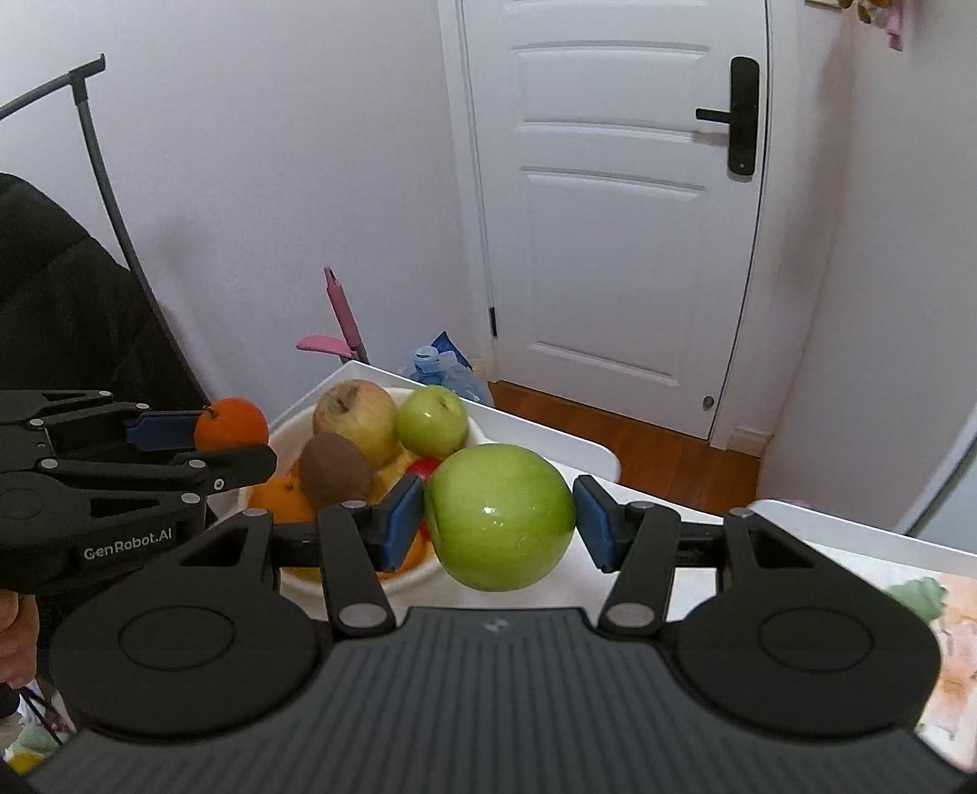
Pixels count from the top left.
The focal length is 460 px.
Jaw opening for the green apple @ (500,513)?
4.3 centimetres

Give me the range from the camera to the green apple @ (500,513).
11.8 centimetres

